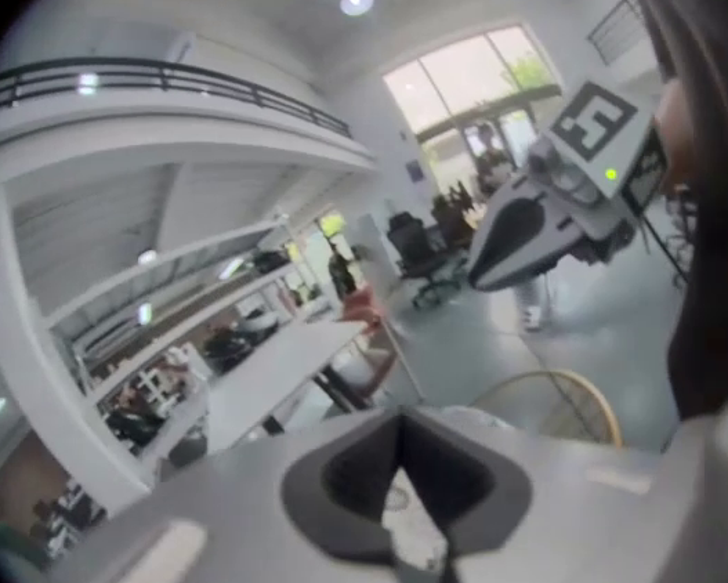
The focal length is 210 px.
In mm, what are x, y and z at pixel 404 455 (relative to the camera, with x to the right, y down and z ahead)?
(19, 88, 91)

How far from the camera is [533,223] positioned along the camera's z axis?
0.157m

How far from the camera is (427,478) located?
0.075 metres

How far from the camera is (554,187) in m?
0.117

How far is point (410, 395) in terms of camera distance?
1.333m

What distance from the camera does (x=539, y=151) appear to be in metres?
0.116

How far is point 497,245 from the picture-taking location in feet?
0.587

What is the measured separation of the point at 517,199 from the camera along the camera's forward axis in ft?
0.498

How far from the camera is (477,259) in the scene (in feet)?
0.593

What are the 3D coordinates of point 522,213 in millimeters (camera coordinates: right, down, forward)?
(149, -78, 159)

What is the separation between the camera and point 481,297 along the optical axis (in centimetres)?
200.7

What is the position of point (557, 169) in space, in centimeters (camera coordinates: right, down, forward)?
(14.7, -10.1, 10.9)
